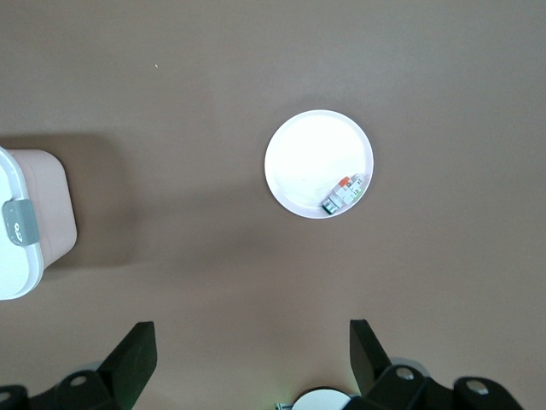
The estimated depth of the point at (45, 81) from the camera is 0.56 metres.
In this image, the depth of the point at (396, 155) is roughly 0.57 metres.
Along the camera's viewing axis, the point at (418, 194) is 0.58 metres out.
